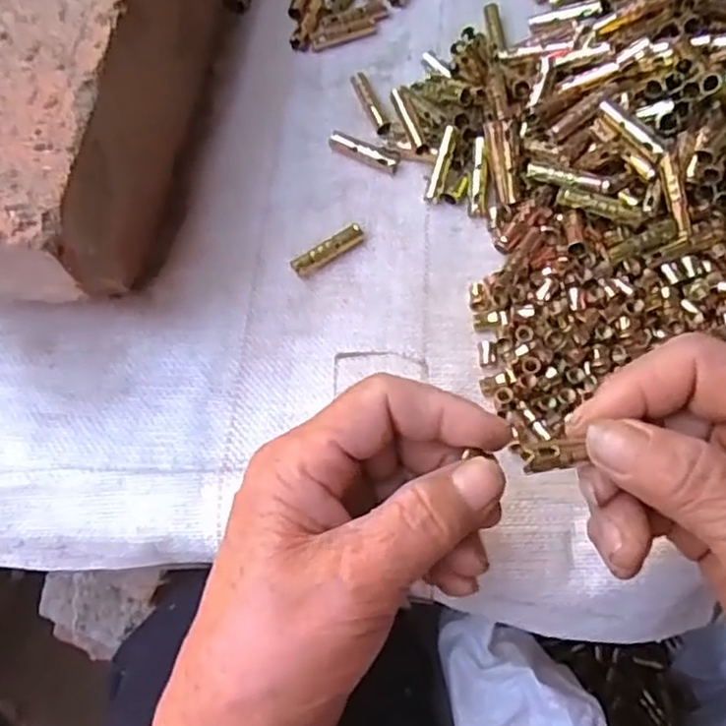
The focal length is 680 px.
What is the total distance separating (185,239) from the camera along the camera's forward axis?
0.353 m

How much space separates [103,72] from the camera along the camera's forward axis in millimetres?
269

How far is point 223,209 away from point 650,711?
511mm

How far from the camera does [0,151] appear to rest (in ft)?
0.816

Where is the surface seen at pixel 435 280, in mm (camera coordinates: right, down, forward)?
(36, -41, 341)

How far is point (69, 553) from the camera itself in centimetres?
30.3

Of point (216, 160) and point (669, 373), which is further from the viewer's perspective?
point (216, 160)

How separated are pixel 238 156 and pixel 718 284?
0.827ft

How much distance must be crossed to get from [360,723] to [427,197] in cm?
24.7

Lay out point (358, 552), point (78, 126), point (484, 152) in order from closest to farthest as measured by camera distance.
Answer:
1. point (358, 552)
2. point (78, 126)
3. point (484, 152)

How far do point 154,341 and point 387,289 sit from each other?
116mm

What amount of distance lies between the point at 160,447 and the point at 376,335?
0.366 ft

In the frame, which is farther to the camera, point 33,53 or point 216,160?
point 216,160

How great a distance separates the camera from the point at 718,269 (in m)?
0.316

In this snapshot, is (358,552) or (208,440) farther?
(208,440)

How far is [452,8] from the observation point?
1.351ft

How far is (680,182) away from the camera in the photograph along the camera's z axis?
0.324 m

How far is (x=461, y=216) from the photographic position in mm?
355

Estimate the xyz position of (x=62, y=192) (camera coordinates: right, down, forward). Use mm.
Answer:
(-107, -61, 244)

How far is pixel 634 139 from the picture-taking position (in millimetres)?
326

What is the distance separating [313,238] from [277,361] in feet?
0.236

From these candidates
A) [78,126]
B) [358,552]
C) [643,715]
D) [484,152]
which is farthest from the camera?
[643,715]

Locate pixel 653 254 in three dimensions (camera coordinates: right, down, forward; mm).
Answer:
(137, -51, 320)
